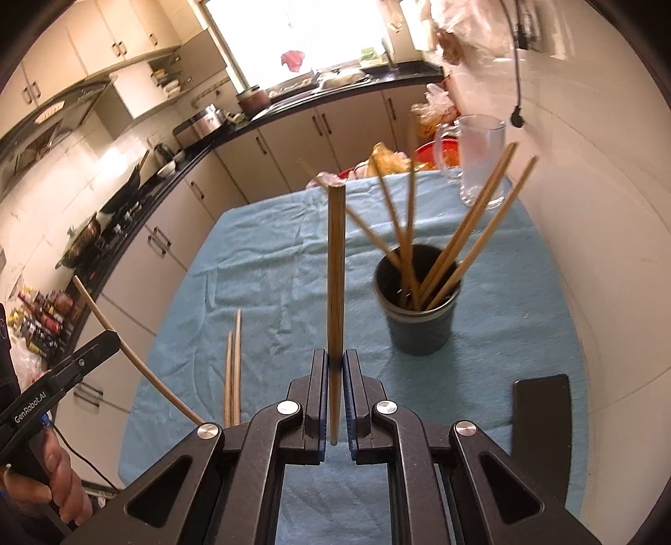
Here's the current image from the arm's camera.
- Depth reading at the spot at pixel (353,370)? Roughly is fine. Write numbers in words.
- ten centimetres
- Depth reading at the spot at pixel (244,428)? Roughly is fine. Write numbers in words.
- seven centimetres
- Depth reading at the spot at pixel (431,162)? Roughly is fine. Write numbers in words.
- seventy-eight centimetres
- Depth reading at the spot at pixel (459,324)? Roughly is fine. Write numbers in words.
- twenty-eight centimetres
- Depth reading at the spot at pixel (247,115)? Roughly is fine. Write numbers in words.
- one hundred forty-seven centimetres
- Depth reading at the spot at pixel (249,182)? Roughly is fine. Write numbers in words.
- one hundred fifty-nine centimetres
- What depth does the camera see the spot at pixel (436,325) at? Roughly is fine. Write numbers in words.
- twenty-two centimetres
